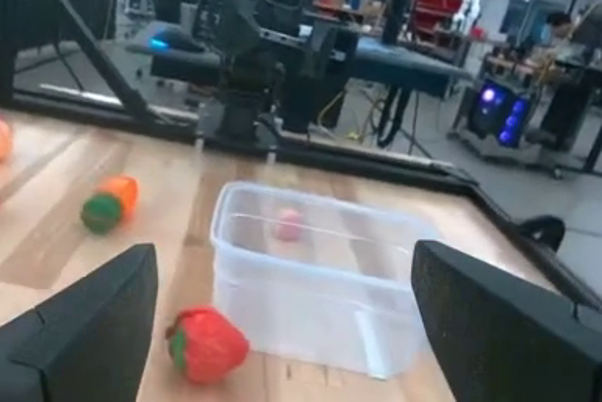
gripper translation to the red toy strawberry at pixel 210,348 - 2.8 centimetres to the left, 15.1 centimetres down, 15.6 centimetres forward
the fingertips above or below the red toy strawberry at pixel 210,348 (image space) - above
